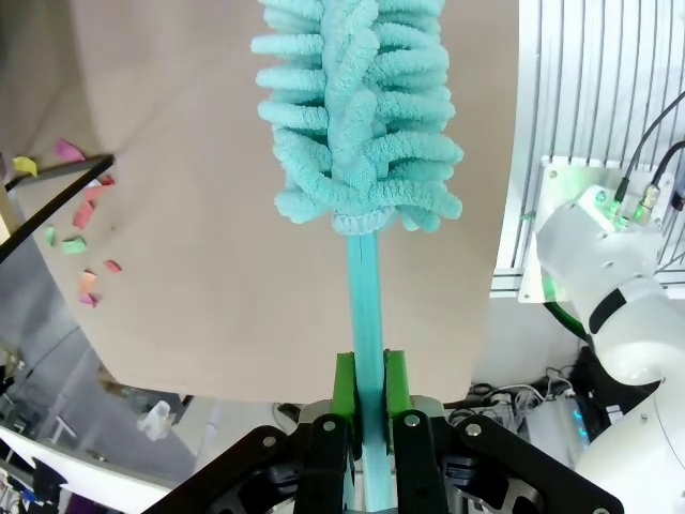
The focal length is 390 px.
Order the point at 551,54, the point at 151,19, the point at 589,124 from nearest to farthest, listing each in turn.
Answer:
the point at 151,19
the point at 551,54
the point at 589,124

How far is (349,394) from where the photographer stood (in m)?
0.117

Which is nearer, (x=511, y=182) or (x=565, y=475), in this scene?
(x=565, y=475)

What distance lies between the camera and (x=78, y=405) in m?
2.302

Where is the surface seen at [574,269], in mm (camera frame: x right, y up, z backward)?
(292, -7, -436)

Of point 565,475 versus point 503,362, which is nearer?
point 565,475

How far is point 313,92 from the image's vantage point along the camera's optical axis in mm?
97

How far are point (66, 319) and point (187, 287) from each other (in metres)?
2.092

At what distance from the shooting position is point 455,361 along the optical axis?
19.39 inches

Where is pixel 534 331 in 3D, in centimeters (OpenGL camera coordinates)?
(87.4, -31.3, -162.9)

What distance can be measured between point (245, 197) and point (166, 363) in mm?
329

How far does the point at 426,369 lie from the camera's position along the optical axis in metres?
0.504

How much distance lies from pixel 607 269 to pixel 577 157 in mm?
165

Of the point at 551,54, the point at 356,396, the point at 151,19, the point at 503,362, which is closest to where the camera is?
the point at 356,396

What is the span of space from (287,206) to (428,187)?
0.040m

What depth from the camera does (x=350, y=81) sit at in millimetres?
88

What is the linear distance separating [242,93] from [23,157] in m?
0.313

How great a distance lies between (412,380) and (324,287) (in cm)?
20.0

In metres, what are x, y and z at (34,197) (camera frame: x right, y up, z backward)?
(-0.400, 0.085, -0.382)

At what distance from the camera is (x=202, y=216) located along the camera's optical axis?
0.386m

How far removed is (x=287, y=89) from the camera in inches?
3.87

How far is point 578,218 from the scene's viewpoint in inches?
17.81

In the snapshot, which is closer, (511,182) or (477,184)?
(477,184)
